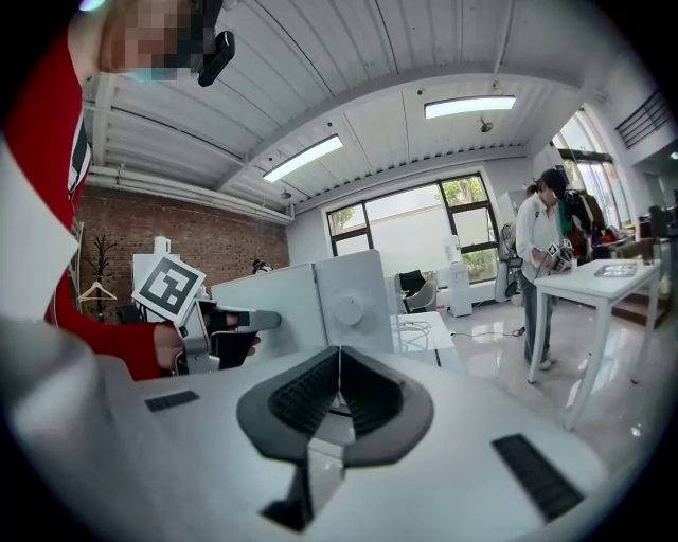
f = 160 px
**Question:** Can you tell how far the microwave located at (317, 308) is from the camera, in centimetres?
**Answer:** about 22.1 centimetres

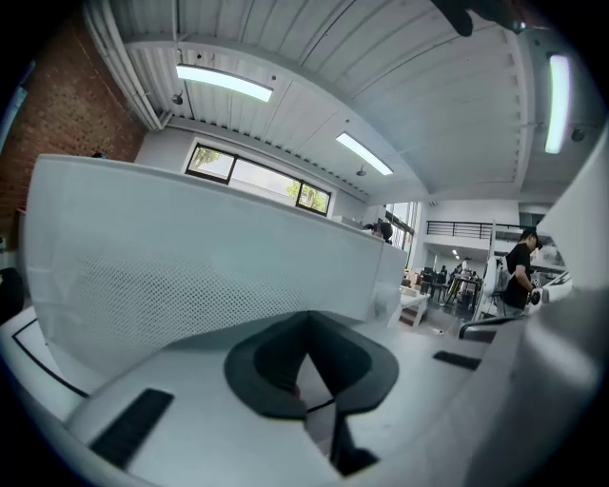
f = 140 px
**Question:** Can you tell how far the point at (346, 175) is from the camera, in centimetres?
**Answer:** about 330.1 centimetres

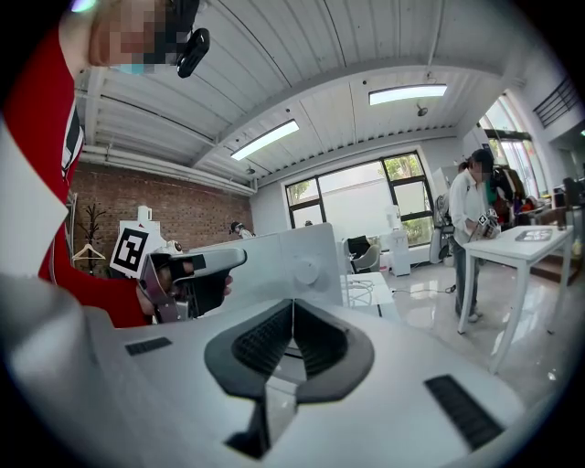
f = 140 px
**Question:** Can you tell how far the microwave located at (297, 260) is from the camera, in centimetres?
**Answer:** about 22.4 centimetres

